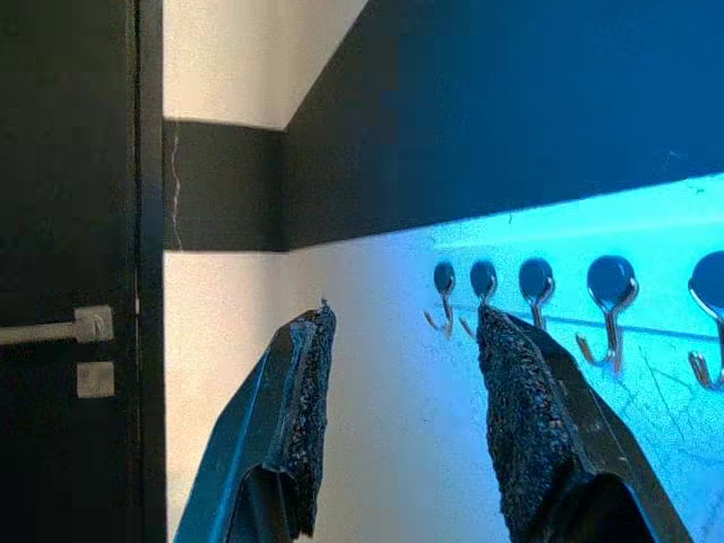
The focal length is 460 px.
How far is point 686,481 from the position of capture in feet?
0.463

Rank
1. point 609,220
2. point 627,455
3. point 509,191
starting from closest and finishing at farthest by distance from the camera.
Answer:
point 627,455 < point 609,220 < point 509,191

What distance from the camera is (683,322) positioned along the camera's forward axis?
146 millimetres

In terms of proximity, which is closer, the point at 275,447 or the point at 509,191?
the point at 275,447

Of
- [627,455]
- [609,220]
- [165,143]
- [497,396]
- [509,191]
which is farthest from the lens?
[165,143]

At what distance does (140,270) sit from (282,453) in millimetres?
714

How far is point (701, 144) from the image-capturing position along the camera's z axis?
0.141m

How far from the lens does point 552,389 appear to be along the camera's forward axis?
78mm

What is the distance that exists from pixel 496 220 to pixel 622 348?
0.097m

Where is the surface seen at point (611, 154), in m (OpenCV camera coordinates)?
(0.093, -0.042, 0.171)

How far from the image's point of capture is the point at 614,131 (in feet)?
0.556

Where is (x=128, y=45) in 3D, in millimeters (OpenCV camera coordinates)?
(-357, -334, 693)

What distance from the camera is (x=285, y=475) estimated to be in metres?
0.070

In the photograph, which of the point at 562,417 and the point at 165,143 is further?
the point at 165,143

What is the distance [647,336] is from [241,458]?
14.6cm

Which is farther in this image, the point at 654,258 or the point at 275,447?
the point at 654,258

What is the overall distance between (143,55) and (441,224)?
629mm

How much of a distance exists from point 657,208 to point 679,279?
26mm

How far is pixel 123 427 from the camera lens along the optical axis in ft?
2.353

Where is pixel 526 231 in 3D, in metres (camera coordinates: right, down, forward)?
(0.078, -0.016, 0.219)

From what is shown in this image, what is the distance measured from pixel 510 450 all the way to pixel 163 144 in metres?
0.761

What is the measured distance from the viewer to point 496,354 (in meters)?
0.101

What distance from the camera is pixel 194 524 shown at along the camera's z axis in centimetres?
6.2
